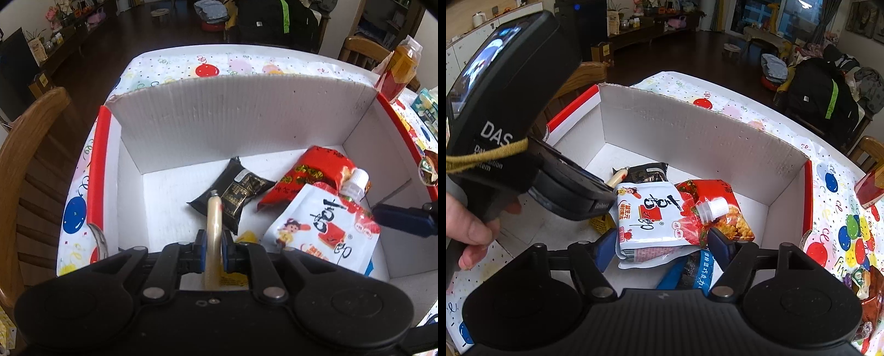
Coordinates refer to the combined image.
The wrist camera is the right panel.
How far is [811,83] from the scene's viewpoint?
1.152 meters

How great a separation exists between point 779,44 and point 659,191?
3395 mm

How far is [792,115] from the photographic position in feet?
4.953

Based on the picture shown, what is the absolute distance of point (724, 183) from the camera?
21.6 centimetres

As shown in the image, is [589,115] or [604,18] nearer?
[589,115]

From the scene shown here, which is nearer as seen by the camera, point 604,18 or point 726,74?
point 604,18

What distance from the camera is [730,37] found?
3224 millimetres

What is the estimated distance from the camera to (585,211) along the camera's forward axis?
4.13 inches

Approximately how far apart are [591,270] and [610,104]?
0.231 m

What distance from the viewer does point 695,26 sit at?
306.6 cm

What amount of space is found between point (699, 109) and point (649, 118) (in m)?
0.068

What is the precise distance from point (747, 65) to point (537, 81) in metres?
3.000

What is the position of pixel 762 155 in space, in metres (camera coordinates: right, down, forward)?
(0.114, -0.031, 0.213)

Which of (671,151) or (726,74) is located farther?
(726,74)

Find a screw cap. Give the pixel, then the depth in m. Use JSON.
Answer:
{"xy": [719, 207], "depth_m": 0.155}

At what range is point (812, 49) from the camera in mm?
2347

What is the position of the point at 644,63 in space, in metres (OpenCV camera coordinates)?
(-0.207, -1.335, 2.029)

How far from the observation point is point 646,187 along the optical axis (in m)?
0.164

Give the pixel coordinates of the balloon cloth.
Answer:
(840, 191)
